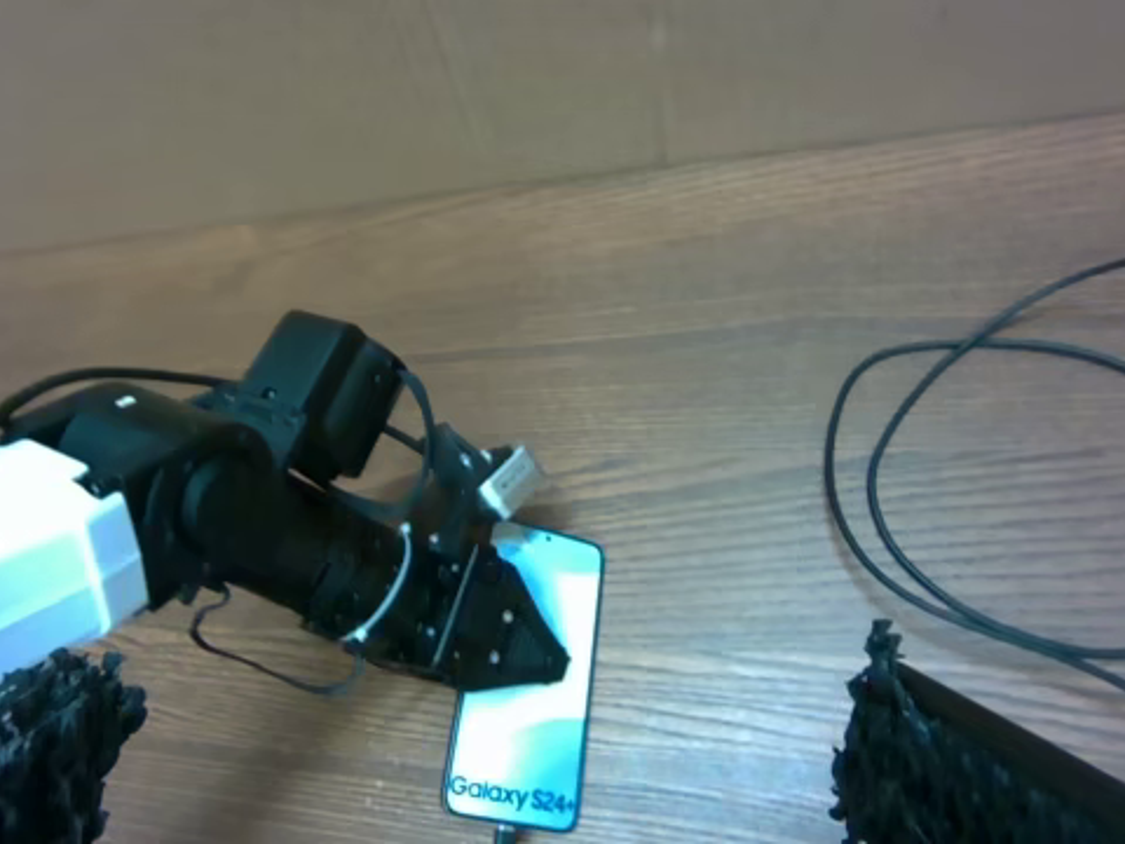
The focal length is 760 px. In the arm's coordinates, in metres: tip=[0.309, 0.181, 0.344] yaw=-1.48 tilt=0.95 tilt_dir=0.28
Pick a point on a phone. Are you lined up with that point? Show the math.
Phone: pixel (514, 763)
Spot straight below the gripper: (669, 796)
Offset right in the picture ≈ -0.080 m
Offset up in the picture ≈ 0.016 m
Picture right, in the arm's axes = (cos(yaw), sin(yaw)) = (cos(-1.48), sin(-1.48)) = (0.091, -0.996)
Picture up, in the arm's axes = (-sin(yaw), cos(yaw)) = (0.996, 0.091)
Move = offset right * picture right + offset up * picture up = -0.080 * (0.091, -0.996) + 0.016 * (0.996, 0.091) = (0.009, 0.081) m
Target = tip + move = (0.309, 0.181) + (0.009, 0.081) = (0.318, 0.262) m
Distance to move = sqrt(0.009^2 + 0.081^2) = 0.081 m
Lined up (within 0.02 m)? 0.081 >= 0.02, so no
